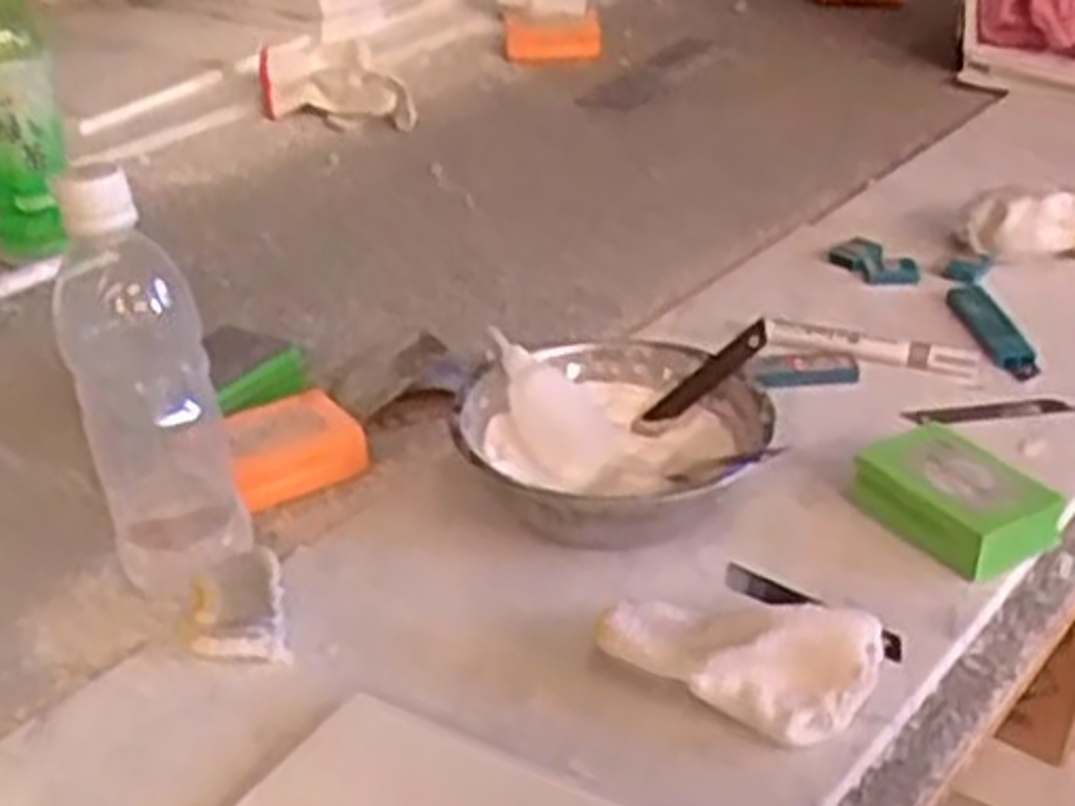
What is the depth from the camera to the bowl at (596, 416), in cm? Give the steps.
Edges: (495, 367), (772, 448)
Actual size parallel to the image plane: about 15.2 cm
Size in the image = sqrt((772 - 495)^2 + (448 - 367)^2) = 289 px
Focal length: about 1410 px
Depth = focal length * actual size / size in the image = 1410 * 15.2 / 289 = 74.2 cm
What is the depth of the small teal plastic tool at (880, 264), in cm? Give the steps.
Edges: (832, 245), (917, 285)
Actual size parallel to the image plane: about 6.5 cm
Size in the image = sqrt((917 - 832)^2 + (285 - 245)^2) = 94 px
Depth = focal length * actual size / size in the image = 1410 * 6.5 / 94 = 97.5 cm
